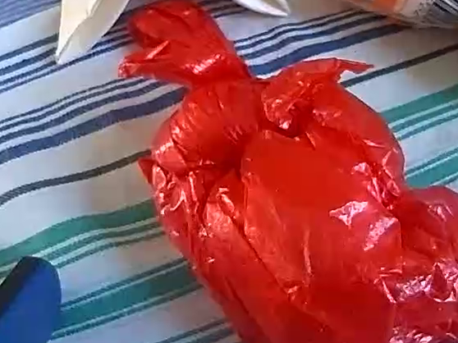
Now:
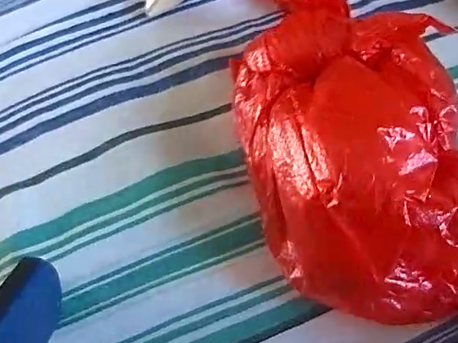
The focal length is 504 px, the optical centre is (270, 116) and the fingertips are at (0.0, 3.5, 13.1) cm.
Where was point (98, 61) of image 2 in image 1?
[9, 111]
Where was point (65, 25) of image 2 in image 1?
out of view
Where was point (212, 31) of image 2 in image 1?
[117, 80]
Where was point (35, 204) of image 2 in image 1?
out of view
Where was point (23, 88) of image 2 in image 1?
out of view
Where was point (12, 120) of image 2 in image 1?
out of view
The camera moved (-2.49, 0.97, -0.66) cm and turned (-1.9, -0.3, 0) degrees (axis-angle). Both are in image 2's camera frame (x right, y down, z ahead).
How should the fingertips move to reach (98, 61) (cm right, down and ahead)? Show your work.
Same point in image 1: (9, 111)
Lens distortion: too large to triangulate
Depth by eye ≈ 13.8 cm
Right of the camera ≈ -4.9 cm
Down from the camera ≈ -1.6 cm
From the fingertips = (right, down, depth) - fingertips = (-4.9, -1.6, 13.8) - (0.0, 3.5, 13.1) = (-4.9, -5.1, 0.7) cm
Between the fingers? no
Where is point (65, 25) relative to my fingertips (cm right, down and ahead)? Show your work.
Same point in image 1: out of view, so can't triangulate
Depth by eye ≈ 14.6 cm
Right of the camera ≈ -6.4 cm
Down from the camera ≈ -2.8 cm
From the fingertips = (right, down, depth) - fingertips = (-6.4, -2.8, 14.6) - (0.0, 3.5, 13.1) = (-6.4, -6.3, 1.5) cm
Between the fingers? no
